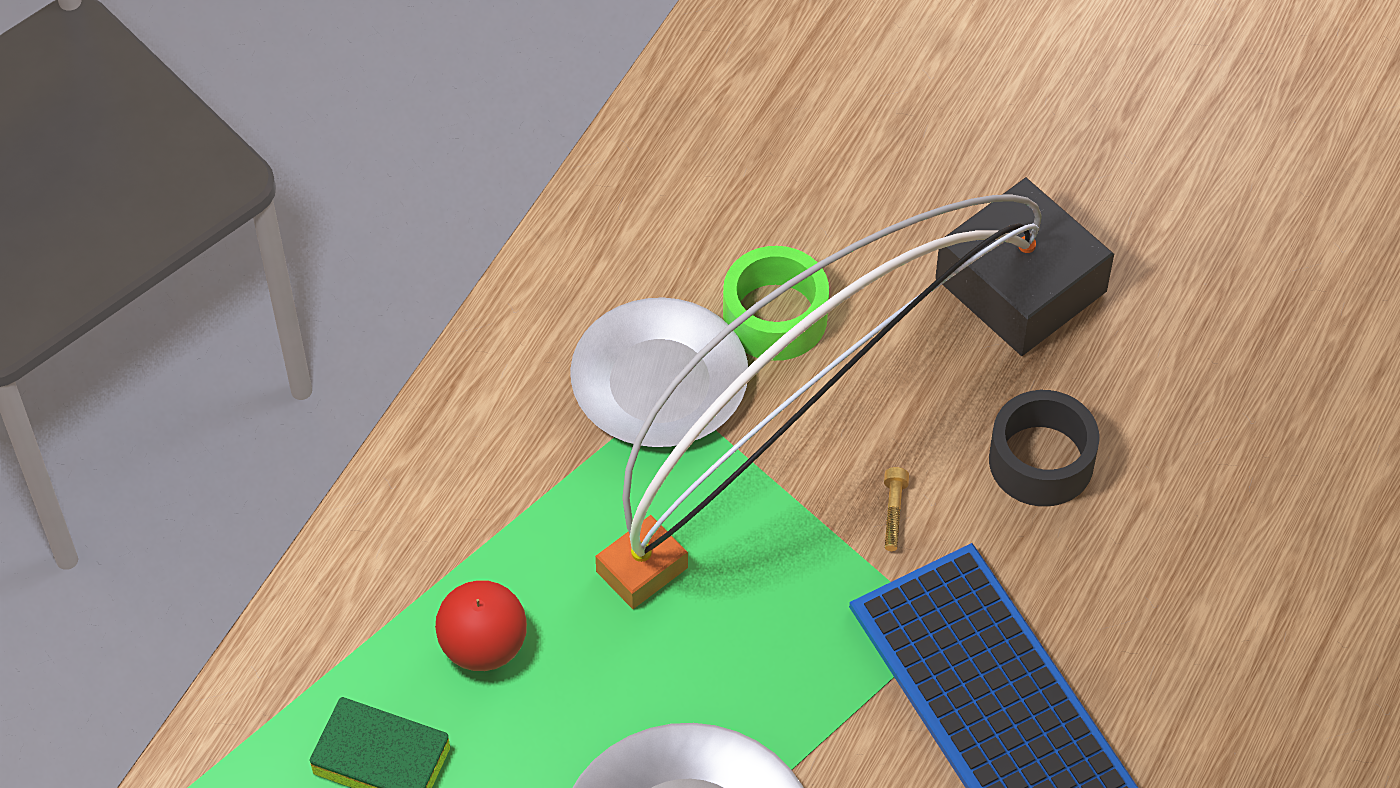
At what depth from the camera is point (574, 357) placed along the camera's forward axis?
287.0 cm

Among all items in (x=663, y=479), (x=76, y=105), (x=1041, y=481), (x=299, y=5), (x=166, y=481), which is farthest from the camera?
(x=299, y=5)

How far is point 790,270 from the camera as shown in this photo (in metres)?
2.92

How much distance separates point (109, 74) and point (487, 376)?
102.7cm

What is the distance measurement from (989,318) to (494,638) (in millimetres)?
593

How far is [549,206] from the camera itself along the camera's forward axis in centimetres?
299.3

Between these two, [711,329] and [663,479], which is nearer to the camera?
[663,479]

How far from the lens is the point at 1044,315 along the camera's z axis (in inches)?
112.61

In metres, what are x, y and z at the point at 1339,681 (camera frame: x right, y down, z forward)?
(0.574, 0.258, 2.708)

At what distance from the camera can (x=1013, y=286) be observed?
285.6 centimetres

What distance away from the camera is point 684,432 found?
2.83 meters

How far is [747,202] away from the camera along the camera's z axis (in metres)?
3.00

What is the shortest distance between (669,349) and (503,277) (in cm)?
18.5

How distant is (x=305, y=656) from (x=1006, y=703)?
0.63 meters

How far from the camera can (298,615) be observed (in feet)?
9.01

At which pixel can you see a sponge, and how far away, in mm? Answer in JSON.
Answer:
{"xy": [378, 749], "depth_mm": 2643}

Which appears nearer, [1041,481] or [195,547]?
[1041,481]

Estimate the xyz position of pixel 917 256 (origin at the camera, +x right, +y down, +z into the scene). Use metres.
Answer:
(0.193, -0.122, 2.671)
